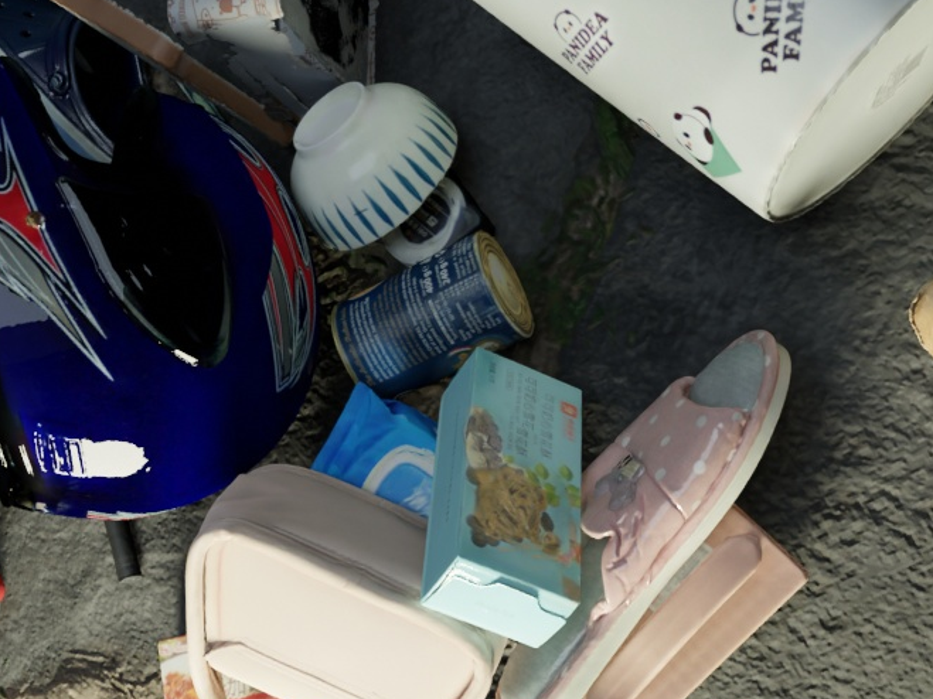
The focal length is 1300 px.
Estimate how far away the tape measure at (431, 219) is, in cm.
86.5
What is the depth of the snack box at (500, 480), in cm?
74.8
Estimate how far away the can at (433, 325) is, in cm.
83.4
